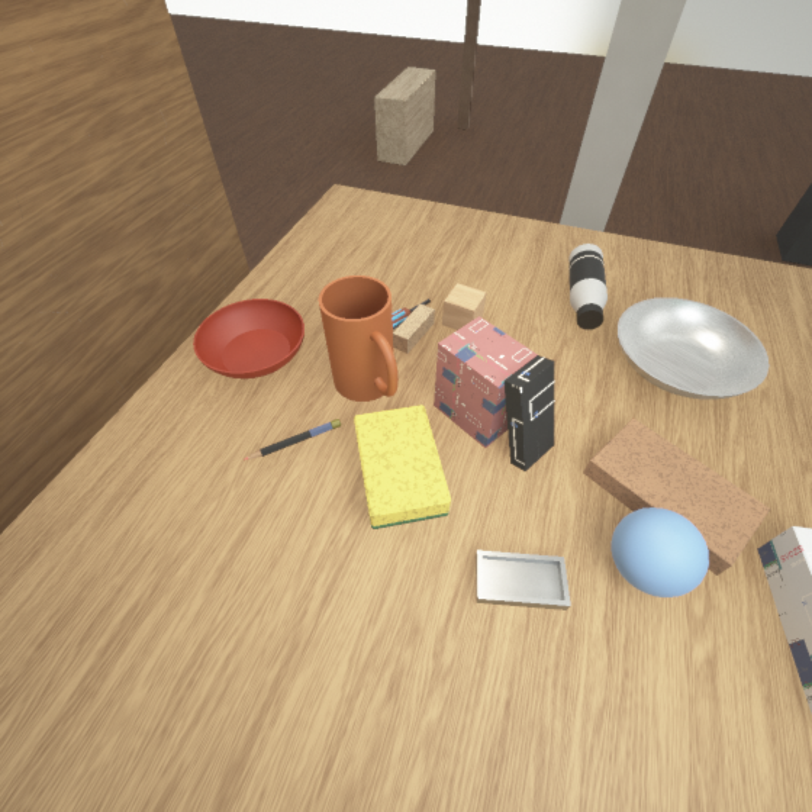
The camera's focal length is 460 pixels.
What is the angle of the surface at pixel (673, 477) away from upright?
90°
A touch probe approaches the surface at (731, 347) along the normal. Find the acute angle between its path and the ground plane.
45°
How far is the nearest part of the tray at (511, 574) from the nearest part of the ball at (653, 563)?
3.7 cm
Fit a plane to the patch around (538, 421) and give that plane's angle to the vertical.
17°
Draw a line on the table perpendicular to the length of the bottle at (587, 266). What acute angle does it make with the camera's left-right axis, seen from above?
11°
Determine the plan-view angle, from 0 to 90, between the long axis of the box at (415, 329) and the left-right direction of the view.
58°
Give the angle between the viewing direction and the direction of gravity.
39°
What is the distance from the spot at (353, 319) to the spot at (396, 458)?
13.1 cm
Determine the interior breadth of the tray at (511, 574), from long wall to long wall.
3.1 cm
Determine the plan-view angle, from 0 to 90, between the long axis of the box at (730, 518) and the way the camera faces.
42°
